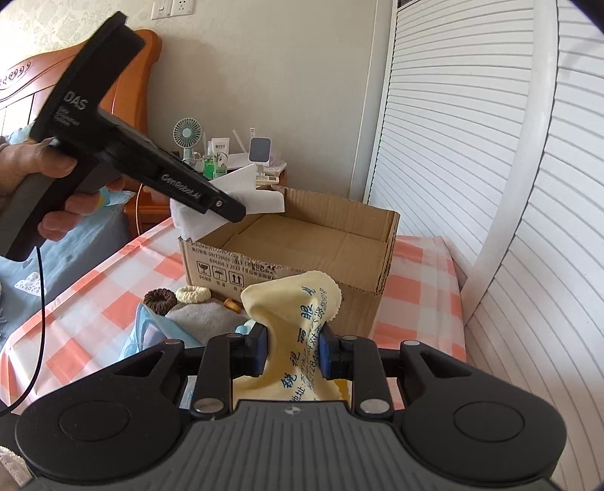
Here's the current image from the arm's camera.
- Tell me the distance between the camera and the spot at pixel (371, 30).
- 0.756 m
- camera to the spot at pixel (208, 376) distance pls
- 0.069 m
- Camera distance of the spot at pixel (114, 212)?
- 0.722 m
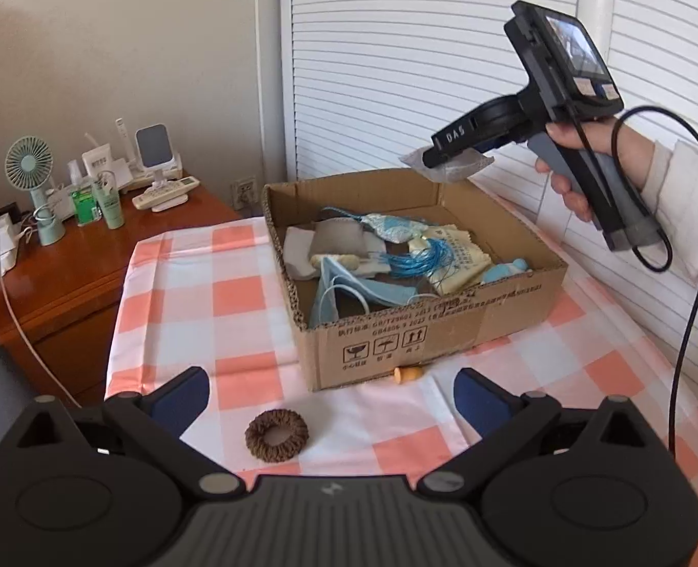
- Tell me the distance between the camera and the spot at pixel (216, 456).
- 0.255 m
- camera to the spot at pixel (282, 163) distance pls
- 1.088 m
- Camera distance of the spot at pixel (572, 243)?
- 0.505 m
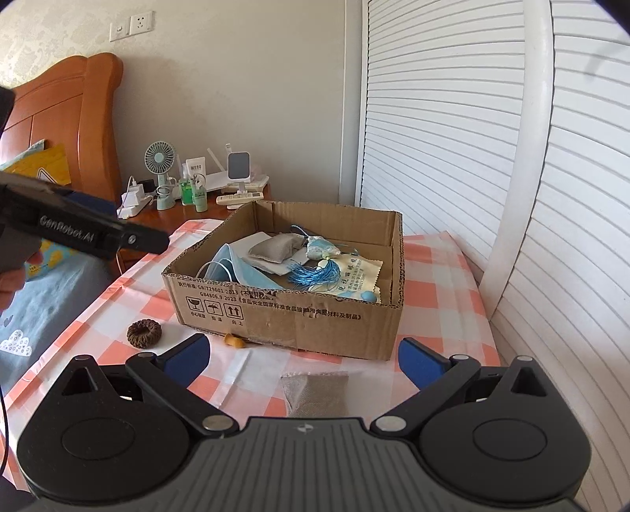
- Tell me the distance between the camera and the spot at pixel (284, 215).
- 0.497 m
- camera to the spot at pixel (221, 105) distance pls
- 0.876 m
- Camera distance of the spot at pixel (484, 162)?
- 0.404 m
